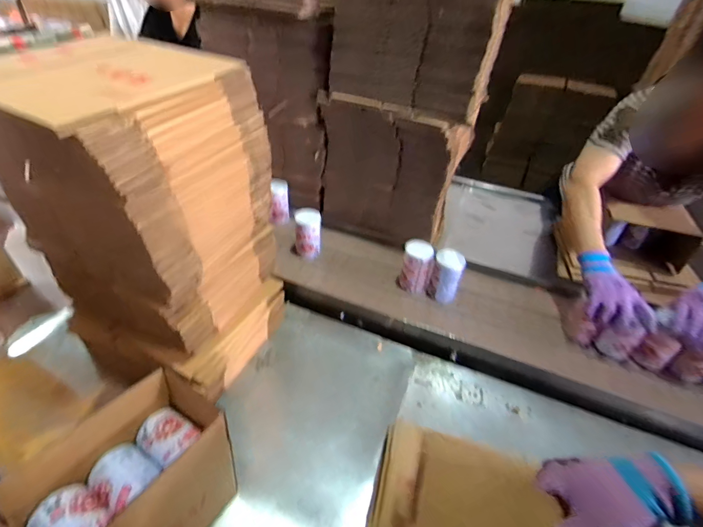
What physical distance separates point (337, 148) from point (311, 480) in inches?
28.36

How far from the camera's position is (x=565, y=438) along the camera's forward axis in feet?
2.030

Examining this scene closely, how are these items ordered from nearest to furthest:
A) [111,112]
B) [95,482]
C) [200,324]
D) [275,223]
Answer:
[111,112] < [95,482] < [200,324] < [275,223]

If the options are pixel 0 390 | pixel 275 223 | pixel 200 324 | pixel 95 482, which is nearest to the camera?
pixel 95 482

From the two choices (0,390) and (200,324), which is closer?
(200,324)

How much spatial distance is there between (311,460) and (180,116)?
0.552 meters

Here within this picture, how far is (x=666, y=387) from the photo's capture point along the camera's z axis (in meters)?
0.661

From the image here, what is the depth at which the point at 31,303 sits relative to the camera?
2.885 ft

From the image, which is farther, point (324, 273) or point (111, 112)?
point (324, 273)

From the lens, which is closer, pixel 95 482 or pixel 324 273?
pixel 95 482

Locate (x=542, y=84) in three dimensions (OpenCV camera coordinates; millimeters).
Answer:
(1104, -1033, 2066)

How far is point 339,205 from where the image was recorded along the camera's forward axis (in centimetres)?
101.7

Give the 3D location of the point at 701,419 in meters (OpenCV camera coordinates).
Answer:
(0.612, 0.272, 0.624)

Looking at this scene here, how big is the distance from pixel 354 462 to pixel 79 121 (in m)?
0.593

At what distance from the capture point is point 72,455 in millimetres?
432

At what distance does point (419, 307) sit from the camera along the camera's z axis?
2.657 feet

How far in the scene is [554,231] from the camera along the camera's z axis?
3.433ft

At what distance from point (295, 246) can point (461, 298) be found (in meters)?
0.438

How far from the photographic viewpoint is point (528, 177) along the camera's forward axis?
2.546 m

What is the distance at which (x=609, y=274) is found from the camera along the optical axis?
690mm

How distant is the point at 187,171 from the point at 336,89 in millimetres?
464

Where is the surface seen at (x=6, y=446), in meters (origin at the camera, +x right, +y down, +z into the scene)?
(-0.566, 0.300, 0.586)

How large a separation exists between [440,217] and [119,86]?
0.862m
